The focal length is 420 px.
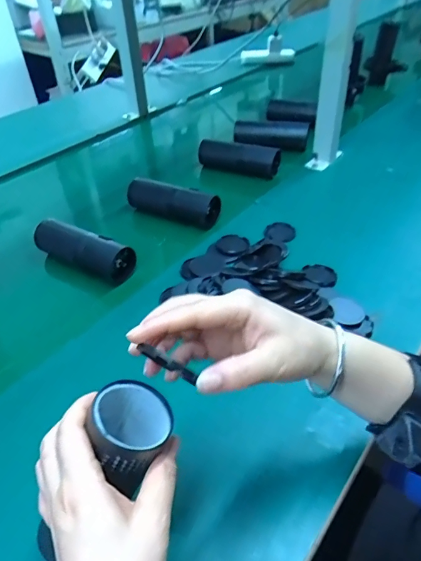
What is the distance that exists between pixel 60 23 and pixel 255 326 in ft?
7.833

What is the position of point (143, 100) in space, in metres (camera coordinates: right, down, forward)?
(-0.184, -0.491, 1.144)

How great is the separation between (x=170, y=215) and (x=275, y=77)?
1.274m

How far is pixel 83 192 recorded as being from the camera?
2.136 meters

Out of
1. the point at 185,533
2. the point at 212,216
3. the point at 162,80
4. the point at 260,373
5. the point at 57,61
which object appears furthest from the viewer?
the point at 57,61

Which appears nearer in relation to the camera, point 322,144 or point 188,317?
point 188,317

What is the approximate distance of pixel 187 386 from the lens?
0.436 metres

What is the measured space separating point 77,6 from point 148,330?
2259 millimetres

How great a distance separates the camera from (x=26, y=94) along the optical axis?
1.956m

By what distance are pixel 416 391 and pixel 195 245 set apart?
1.536 ft

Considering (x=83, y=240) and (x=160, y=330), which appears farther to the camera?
(x=83, y=240)

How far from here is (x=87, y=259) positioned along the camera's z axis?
0.601 metres

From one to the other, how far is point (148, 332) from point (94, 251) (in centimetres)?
36.9

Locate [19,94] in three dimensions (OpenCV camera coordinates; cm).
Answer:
(-87.7, -85.7, 193.0)

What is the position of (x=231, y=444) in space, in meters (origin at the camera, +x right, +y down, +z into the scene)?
(0.021, 0.164, 0.419)

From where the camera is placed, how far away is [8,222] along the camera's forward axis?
2.175 meters

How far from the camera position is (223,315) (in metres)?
0.278

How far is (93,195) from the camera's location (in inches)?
84.01

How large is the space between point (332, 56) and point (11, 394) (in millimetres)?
711

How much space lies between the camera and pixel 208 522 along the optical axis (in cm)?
36.8

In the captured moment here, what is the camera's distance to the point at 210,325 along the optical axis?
0.277 meters

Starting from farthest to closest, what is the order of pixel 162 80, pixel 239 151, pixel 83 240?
pixel 162 80, pixel 239 151, pixel 83 240

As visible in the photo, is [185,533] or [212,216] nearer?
[185,533]
